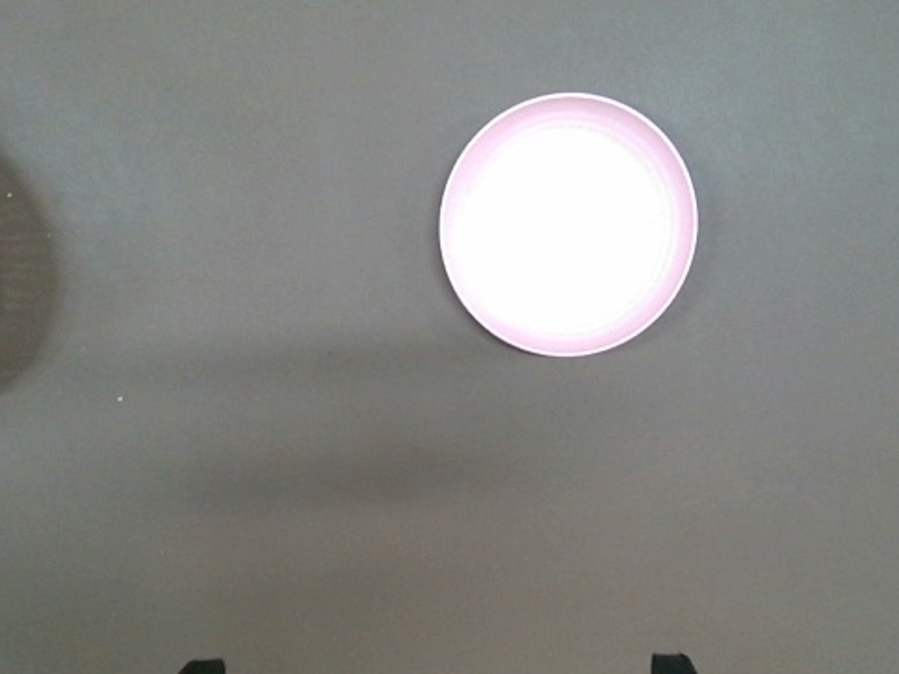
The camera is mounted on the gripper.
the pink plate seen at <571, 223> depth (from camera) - 22.0 in
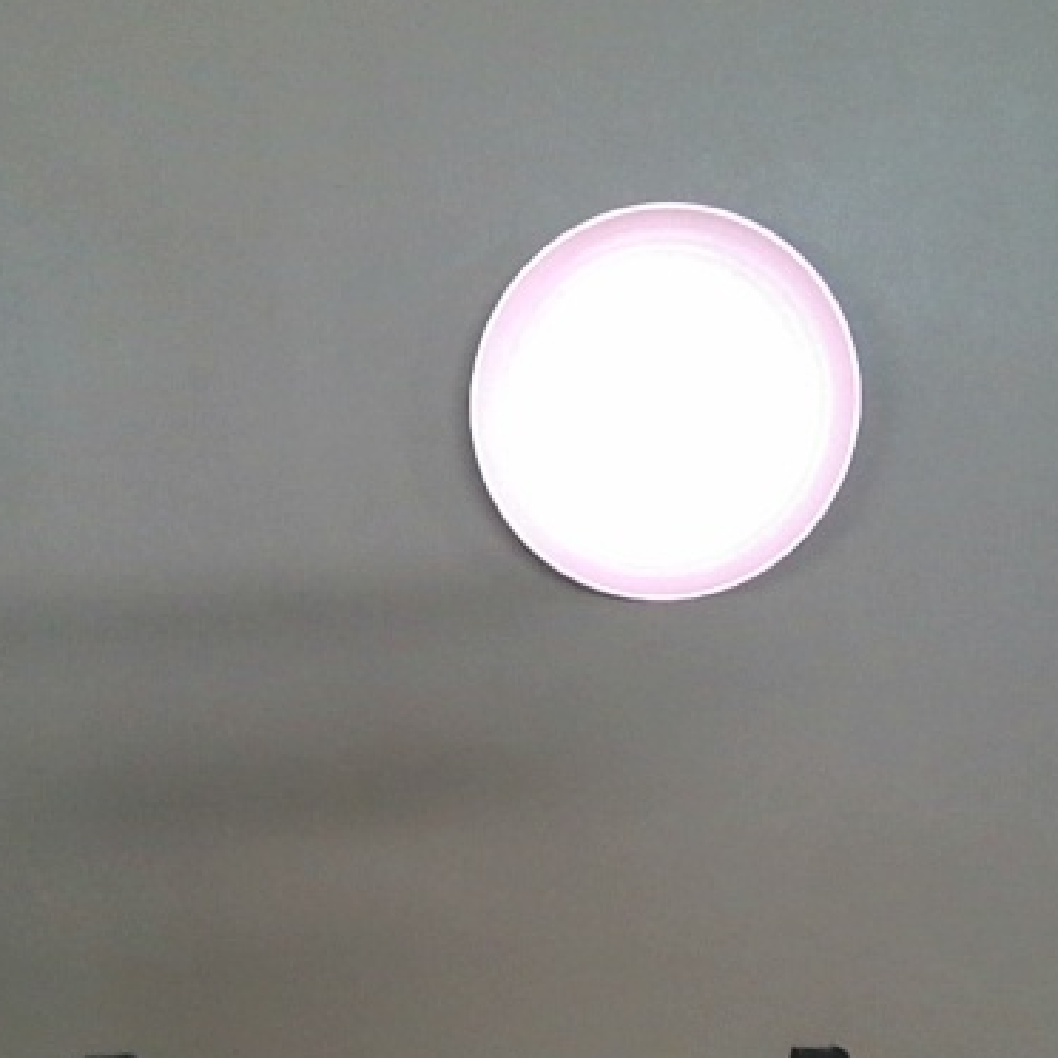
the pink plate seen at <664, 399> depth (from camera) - 22.3 in
